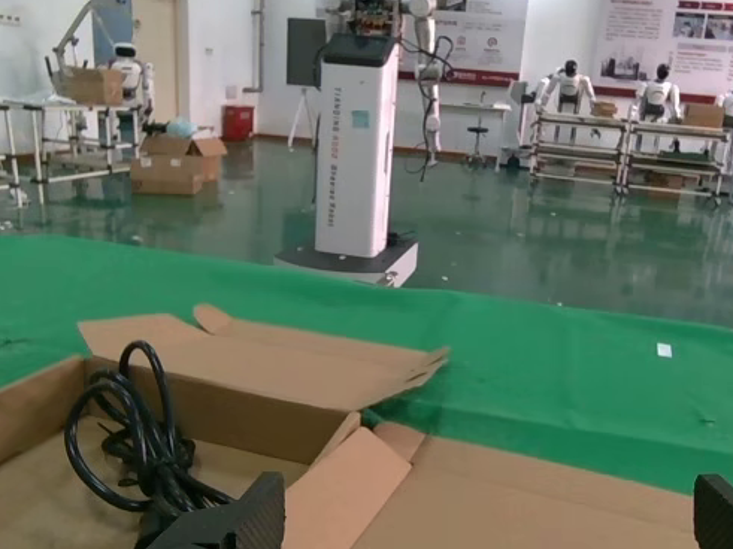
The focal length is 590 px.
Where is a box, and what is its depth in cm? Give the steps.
Position in the image: (88, 85)
Opposite edges: (54, 86), (121, 86)
Span in pixels = 121 − 54 = 67 px
True span ≈ 54.0 cm
Distance = focal length × true span / span in pixels = 590 × 54.0 / 67 = 475.5 cm
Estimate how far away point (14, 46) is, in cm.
473.3
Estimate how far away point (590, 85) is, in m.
6.017
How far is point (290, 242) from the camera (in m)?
3.794
